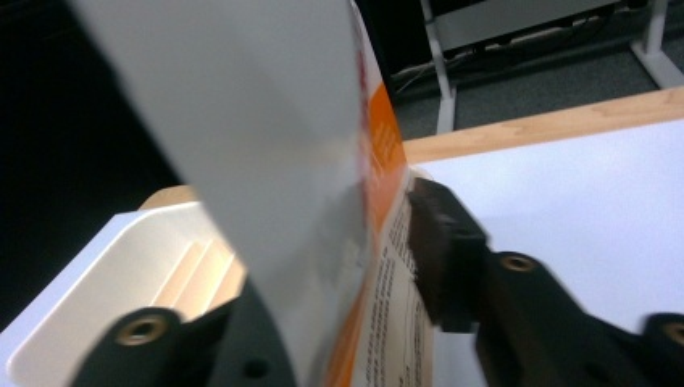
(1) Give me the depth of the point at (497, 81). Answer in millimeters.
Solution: Around 1564 mm.
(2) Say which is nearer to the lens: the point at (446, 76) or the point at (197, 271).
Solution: The point at (197, 271).
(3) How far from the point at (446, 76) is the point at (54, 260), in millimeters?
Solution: Around 1557 mm.
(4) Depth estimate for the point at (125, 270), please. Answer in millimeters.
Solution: Around 256 mm.
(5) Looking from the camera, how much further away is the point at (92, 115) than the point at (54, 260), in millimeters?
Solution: Around 162 mm.
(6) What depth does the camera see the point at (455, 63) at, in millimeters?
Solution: Around 1826 mm.
